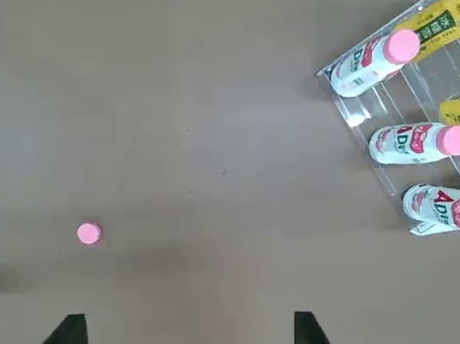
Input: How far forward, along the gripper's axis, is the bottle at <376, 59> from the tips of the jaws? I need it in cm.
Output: 33.1 cm.
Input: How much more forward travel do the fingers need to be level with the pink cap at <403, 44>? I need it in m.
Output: 0.301 m.
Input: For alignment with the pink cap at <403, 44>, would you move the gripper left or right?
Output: Right.
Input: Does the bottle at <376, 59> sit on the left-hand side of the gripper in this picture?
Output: Nope.
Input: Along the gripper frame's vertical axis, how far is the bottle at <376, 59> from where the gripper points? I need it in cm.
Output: Up by 19.3 cm.
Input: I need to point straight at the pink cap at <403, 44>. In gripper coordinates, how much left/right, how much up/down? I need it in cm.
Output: Right by 24.2 cm and up by 20.3 cm.
